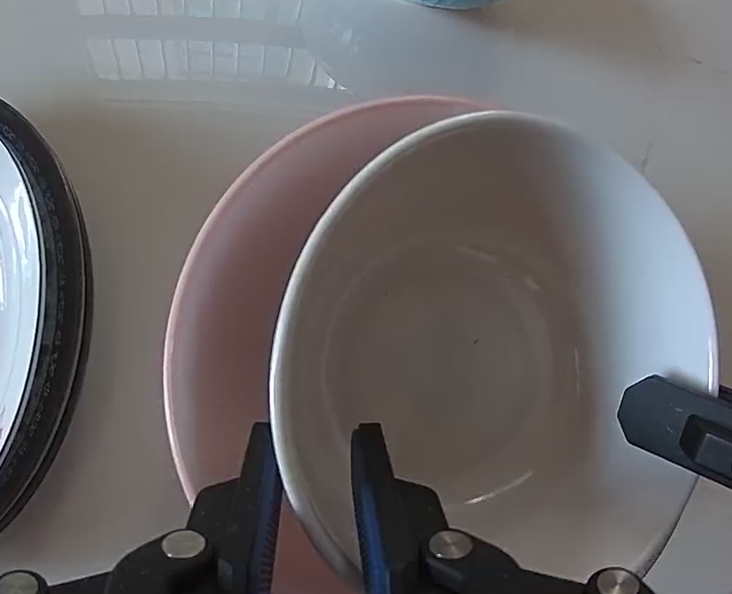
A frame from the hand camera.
[request] Would you say the surface at (197,146) sits under 0.29 meters away from the camera? Answer in JSON.
[reply] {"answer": true}
[request] I wonder if the surface at (681,45) is further away from the camera than the surface at (262,173). Answer in JSON.
[reply] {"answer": true}
[request] which of the surface at (697,132) and the surface at (450,7) does the camera see from farther away
Answer in JSON.
[reply] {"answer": "surface at (697,132)"}
[request] what depth is the surface at (450,240) at
[m] Answer in JSON.
[reply] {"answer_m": 0.147}
[request] Report the depth value at the surface at (124,422). [m] Answer in JSON.
[reply] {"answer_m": 0.175}
